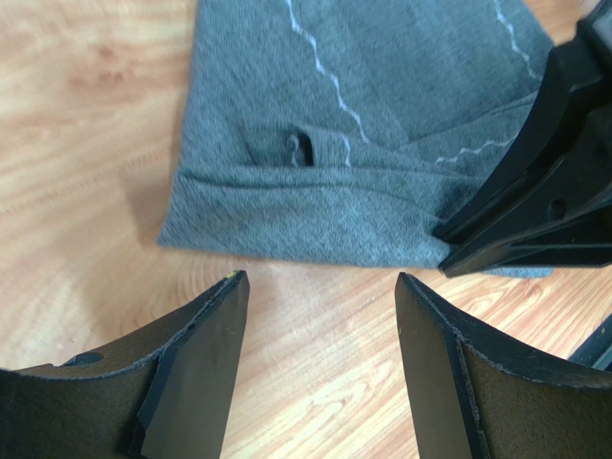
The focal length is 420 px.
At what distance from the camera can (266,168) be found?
0.632 ft

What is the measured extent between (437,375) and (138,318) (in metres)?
0.13

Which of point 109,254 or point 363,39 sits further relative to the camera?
point 363,39

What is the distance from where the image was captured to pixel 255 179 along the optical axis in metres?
0.19

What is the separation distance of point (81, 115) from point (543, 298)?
0.29 m

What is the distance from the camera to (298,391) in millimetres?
204

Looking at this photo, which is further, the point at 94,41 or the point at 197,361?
the point at 94,41

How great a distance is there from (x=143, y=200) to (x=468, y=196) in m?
0.17

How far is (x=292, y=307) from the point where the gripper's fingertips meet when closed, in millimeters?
63

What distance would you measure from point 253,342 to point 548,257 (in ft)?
0.50

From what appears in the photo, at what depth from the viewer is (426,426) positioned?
105 mm

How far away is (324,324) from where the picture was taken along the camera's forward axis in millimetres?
213

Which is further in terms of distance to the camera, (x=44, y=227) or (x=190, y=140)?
(x=190, y=140)

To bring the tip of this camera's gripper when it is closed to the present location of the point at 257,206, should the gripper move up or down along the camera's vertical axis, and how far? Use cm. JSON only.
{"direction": "up", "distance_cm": 3.0}

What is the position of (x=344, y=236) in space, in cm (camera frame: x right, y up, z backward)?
(1.8, -0.3, -19.5)

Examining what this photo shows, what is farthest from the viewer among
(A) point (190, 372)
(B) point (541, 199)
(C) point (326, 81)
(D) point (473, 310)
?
(D) point (473, 310)

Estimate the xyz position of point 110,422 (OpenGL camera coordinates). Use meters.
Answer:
(-0.026, -0.026, -0.056)

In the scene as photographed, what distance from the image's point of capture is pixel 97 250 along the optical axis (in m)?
0.18

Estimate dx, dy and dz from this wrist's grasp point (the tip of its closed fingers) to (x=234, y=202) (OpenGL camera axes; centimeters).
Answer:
(-3.7, 3.2, -3.6)

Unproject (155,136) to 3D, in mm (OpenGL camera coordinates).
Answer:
(-68, 42, -190)

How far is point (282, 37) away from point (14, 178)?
0.455 feet

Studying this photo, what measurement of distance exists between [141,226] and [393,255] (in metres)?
0.12

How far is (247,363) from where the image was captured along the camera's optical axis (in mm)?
196

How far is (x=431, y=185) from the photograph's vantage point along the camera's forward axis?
0.22m

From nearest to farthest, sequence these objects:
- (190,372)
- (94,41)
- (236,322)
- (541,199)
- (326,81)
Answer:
(190,372)
(236,322)
(541,199)
(94,41)
(326,81)

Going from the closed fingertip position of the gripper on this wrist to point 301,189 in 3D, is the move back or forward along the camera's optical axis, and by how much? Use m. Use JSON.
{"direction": "forward", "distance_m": 0.042}

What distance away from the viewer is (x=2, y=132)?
16.8cm
